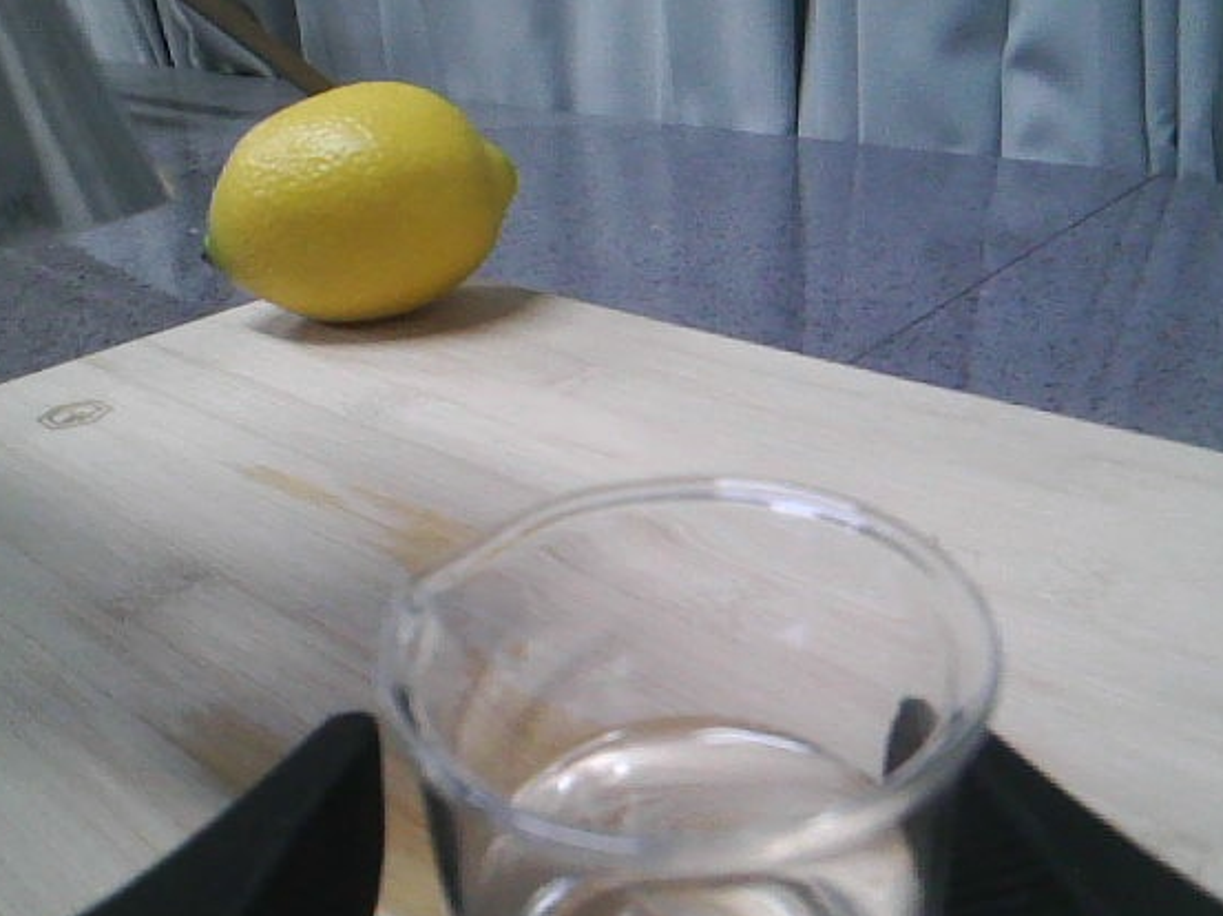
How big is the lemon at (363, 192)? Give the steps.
Actual span: about 7.1 cm
Edge pixels: (316, 317), (404, 85)
Span in the image = sqrt((404 - 316)^2 + (317 - 85)^2) = 248 px
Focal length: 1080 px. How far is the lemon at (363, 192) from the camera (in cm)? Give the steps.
Depth = focal length * actual span / span in the image = 1080 * 7.1 / 248 = 30.9 cm
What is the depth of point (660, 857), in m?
0.138
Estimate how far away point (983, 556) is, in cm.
20.2
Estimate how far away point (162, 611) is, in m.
0.194
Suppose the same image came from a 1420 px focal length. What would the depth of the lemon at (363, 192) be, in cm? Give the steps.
Depth = focal length * actual span / span in the image = 1420 * 7.1 / 248 = 40.7 cm
